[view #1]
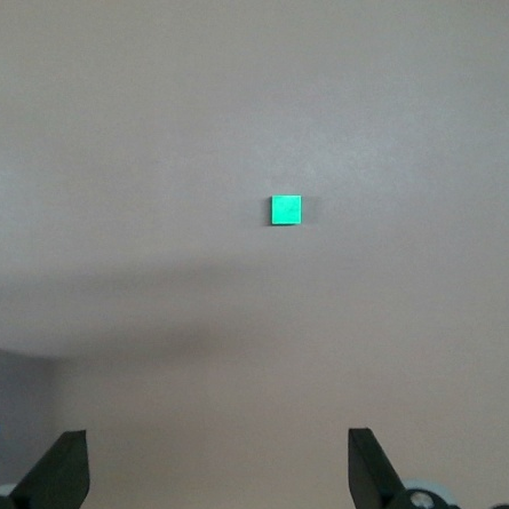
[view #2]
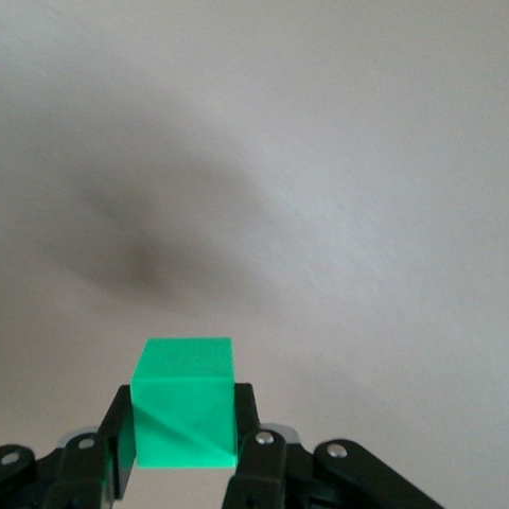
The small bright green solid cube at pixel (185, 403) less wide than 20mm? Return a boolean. false
